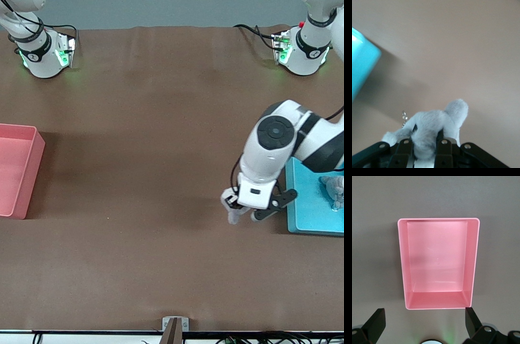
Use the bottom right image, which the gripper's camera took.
Operator: Along the viewing direction, how far away is the pink bin at (471, 263), in centimetres? Roughly is fine. Don't use digits.
Robot: forty-seven centimetres
Operator: Depth check: which is nearer the camera, the spot at (448, 281) or the spot at (490, 192)?
Robot: the spot at (490, 192)
Operator: Tell me the distance from the viewpoint to the spot at (428, 250). (Unit: centimetres) Roughly is fine. Don't use digits.
Robot: fifty-two centimetres
Operator: delta depth the spot at (498, 330) vs the spot at (512, 281), in centimetres? Roughly is fine. Don't use digits.
Robot: nine centimetres
Operator: Distance of the spot at (444, 264) from camera < 30 centimetres? (yes/no)
Robot: no
Operator: How far does the camera sit from the spot at (403, 314), in centimetres? Roughly is fine. Don't use digits.
Robot: sixty-two centimetres
Operator: What's the spatial distance between the spot at (403, 314) and the pink bin at (471, 263), in centimetres? Roughly is fine. Don't use digits.
Robot: thirty-nine centimetres
Operator: Report the point-to-point distance between the spot at (512, 281) and the spot at (490, 192). (Unit: centimetres) Roughly is fine. Don't use digits.
Robot: thirty-seven centimetres
